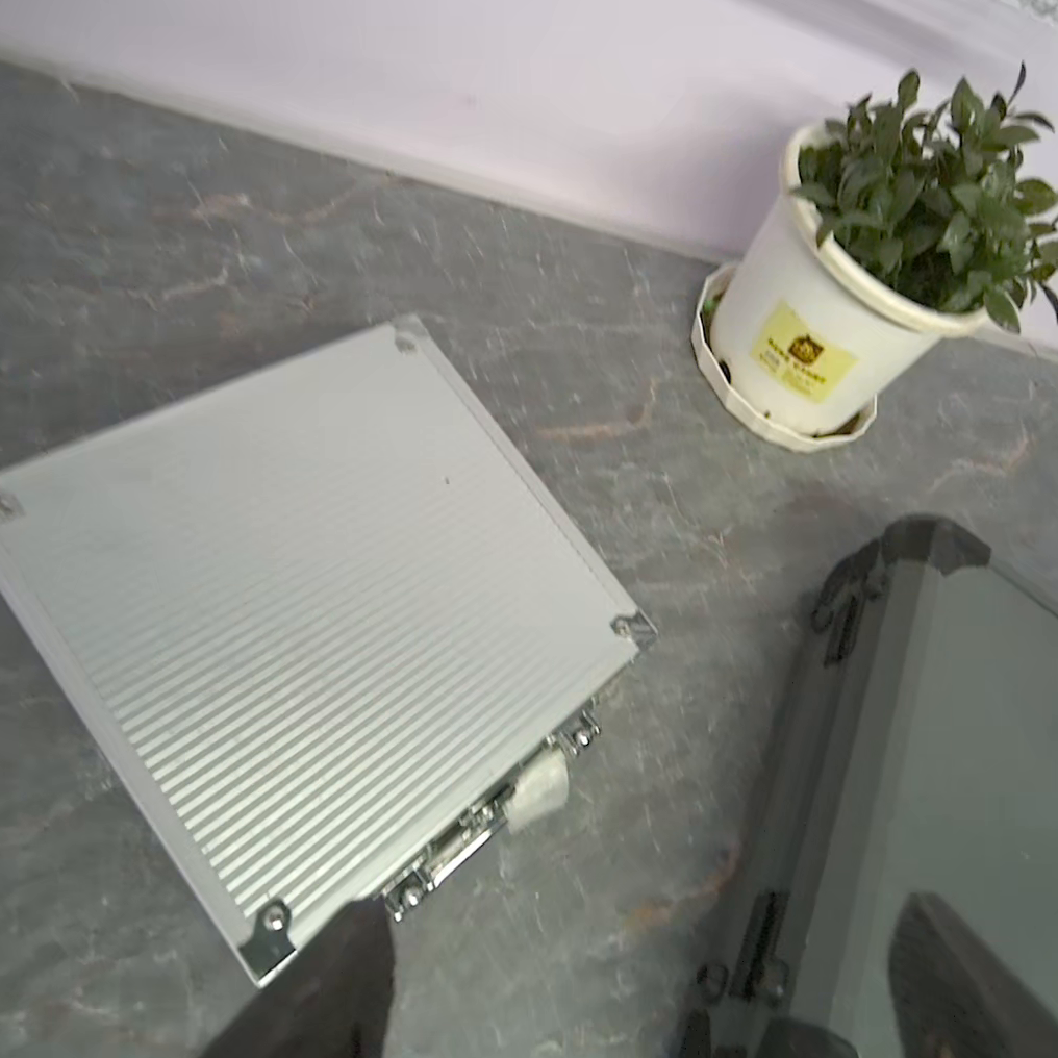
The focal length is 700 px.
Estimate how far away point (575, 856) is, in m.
0.348
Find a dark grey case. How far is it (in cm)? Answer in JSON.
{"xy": [976, 765], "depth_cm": 33.9}
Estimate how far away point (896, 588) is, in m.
0.378
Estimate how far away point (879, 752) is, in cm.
32.3
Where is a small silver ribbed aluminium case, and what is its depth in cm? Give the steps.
Position in the image: (323, 613)
Opposite edges: (186, 399), (477, 844)
Size in pixels = √((477 - 186)² + (844 - 399)²) = 532 px
Physical size ≈ 22.4 cm
Distance from the camera = focal length × physical size / size in pixels = 700 × 22.4 / 532 = 29.5 cm
